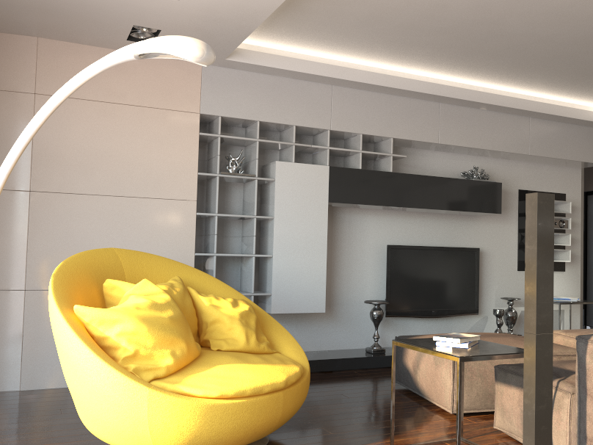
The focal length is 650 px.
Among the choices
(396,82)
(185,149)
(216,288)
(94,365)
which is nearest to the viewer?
(94,365)

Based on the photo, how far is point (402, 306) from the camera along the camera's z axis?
618 centimetres

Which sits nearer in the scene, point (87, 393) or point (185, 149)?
point (87, 393)

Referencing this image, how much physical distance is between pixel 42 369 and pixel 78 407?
2.01m

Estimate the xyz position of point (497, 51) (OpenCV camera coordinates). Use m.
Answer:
(1.64, -1.40, 5.11)

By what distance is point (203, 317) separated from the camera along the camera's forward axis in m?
3.72

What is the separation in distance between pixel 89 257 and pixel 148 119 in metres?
1.87

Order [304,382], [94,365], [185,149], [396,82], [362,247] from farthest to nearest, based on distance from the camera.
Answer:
1. [362,247]
2. [396,82]
3. [185,149]
4. [304,382]
5. [94,365]

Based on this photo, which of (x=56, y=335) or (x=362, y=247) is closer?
(x=56, y=335)

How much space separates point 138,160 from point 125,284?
185 cm

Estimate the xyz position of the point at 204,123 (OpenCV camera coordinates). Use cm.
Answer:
(-77, -84, 568)

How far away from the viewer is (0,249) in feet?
15.8

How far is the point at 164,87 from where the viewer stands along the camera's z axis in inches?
205

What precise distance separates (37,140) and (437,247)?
363 centimetres

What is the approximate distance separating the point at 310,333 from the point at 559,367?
9.94 feet

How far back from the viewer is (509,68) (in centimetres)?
554

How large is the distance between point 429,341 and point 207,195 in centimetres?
290

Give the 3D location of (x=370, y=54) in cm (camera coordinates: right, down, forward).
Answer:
(63, -141, 541)

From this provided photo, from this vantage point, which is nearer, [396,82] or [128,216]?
[128,216]

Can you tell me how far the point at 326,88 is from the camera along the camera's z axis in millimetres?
5705

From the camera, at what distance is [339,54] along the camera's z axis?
5467mm

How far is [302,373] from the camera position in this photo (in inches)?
138

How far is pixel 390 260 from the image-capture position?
6.16 meters
